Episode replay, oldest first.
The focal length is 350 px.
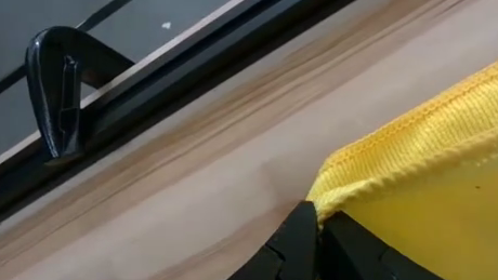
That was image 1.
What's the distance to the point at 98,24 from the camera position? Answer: 64.5 inches
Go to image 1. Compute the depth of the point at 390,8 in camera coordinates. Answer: 6.2 inches
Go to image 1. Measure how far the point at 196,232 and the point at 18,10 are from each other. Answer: 88.0 inches
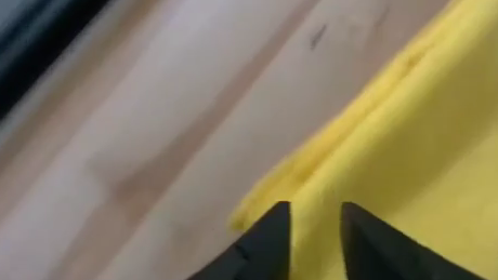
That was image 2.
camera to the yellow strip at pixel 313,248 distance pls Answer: 4.9 inches
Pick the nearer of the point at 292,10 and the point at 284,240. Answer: The point at 284,240
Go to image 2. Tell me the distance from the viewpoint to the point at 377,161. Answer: 5.0 inches
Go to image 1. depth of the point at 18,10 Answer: 77.0 inches
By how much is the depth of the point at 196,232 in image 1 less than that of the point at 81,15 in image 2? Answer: 1.2 inches
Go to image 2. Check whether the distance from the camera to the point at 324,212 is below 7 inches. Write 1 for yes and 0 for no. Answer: 1
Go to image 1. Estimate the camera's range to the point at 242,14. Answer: 6.9 inches
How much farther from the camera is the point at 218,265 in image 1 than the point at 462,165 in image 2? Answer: 1.0 inches
